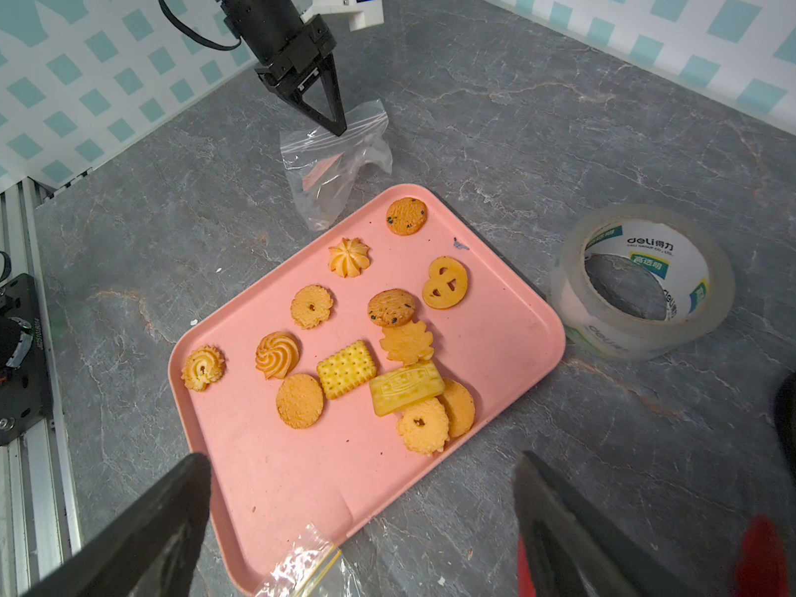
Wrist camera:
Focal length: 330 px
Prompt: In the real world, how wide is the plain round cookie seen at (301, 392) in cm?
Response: 4.2 cm

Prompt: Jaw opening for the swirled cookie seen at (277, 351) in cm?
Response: 3.9 cm

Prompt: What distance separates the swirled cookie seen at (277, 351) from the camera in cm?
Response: 30.2 cm

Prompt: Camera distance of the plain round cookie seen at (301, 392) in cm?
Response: 28.7 cm

